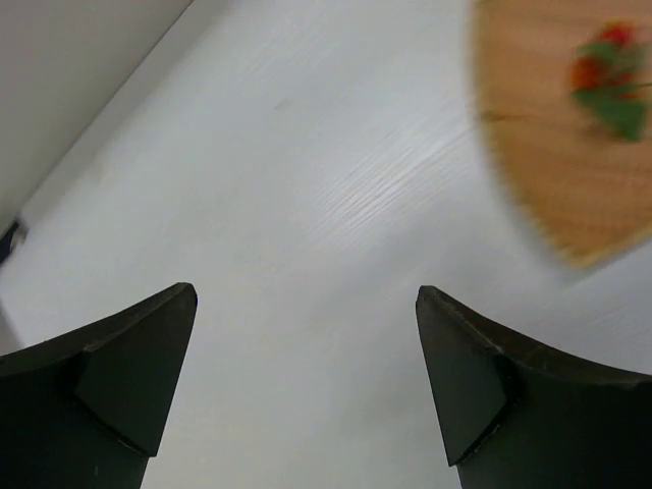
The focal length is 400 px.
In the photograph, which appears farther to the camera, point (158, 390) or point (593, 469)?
point (158, 390)

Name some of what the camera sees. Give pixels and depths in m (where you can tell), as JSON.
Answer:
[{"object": "bowl", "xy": [555, 163], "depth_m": 0.309}, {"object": "dark bracket", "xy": [8, 239]}]

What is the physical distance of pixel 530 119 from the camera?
1.041 ft

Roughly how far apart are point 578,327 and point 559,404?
317 millimetres

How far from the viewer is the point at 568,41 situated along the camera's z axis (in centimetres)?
30.7

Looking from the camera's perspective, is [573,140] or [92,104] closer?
[573,140]

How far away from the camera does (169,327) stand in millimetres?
126

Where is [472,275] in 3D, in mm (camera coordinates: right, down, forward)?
(134, 24, 348)

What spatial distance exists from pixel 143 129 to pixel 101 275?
19.1 centimetres

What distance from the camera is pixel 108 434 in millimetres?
90

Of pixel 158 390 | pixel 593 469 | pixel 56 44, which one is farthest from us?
pixel 56 44

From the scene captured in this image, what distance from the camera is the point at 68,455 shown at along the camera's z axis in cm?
7.7

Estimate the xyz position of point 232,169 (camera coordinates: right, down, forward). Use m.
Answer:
(-0.091, -0.084, 0.426)

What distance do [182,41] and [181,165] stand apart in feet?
0.450

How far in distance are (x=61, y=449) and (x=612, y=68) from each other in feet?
1.276

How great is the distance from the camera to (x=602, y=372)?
7.0 centimetres

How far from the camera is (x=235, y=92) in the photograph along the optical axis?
0.420 meters

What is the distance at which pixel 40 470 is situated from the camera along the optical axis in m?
0.072
